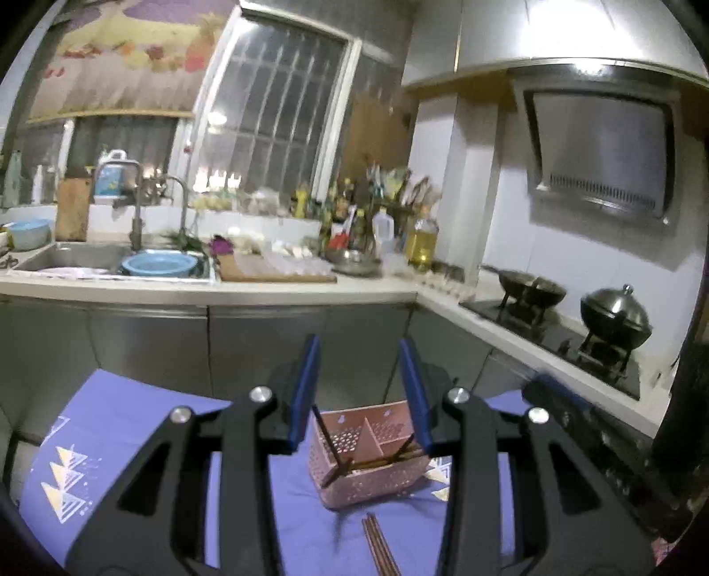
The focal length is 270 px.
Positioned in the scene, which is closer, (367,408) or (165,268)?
(367,408)

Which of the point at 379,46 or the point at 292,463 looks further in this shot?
the point at 379,46

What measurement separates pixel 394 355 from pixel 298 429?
1.08 meters

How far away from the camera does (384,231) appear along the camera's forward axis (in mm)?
1237

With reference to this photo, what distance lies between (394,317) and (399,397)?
39.2cm

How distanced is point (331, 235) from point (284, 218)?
0.24 metres

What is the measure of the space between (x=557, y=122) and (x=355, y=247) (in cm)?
106.3

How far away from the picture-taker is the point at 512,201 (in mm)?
1175

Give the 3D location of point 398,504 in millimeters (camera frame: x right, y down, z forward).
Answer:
(57, 323, 293)

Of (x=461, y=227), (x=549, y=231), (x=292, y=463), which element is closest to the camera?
(x=292, y=463)

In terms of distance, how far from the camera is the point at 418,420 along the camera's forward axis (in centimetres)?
7.5

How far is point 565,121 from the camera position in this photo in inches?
26.72

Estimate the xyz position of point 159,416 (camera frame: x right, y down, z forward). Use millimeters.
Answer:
(-332, 226, 324)

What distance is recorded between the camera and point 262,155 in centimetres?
123.3

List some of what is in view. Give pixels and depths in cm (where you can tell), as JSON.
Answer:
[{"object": "kitchen counter", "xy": [265, 290], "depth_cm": 72.1}, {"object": "pink perforated utensil caddy", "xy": [376, 484], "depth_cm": 27.8}, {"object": "blue basin", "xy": [160, 263], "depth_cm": 70.3}, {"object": "lidded pot", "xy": [616, 317]}, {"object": "wok", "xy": [529, 288], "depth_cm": 79.2}, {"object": "purple cloth", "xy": [115, 425]}]

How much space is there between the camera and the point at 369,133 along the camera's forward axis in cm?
133.7

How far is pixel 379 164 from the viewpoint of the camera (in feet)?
3.92

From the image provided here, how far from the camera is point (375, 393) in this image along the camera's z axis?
3.731 feet
